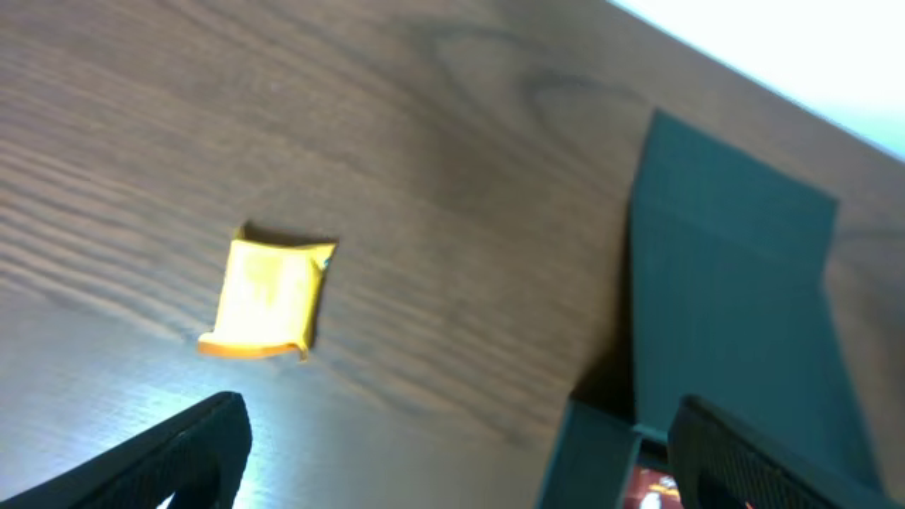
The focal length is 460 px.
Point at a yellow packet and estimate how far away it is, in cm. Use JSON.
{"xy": [275, 273], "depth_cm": 27.5}
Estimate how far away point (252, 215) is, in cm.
29.7
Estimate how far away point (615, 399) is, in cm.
34.9
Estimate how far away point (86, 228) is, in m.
0.27
